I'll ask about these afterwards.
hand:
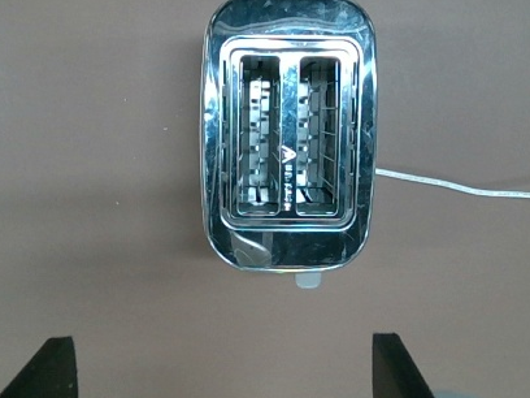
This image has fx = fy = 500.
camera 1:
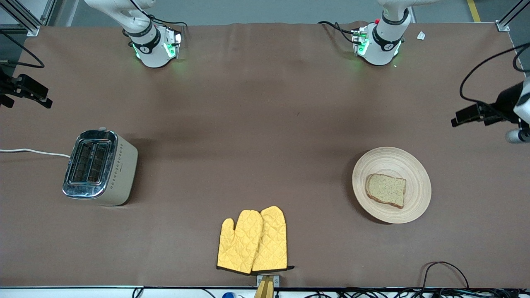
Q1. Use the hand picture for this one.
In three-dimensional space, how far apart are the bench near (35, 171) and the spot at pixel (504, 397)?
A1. 66.9 cm

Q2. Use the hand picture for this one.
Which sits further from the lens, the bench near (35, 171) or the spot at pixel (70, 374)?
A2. the bench near (35, 171)

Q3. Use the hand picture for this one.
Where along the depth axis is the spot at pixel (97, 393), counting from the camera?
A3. 66.7 cm

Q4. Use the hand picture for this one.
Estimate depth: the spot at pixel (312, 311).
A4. 65.5 cm

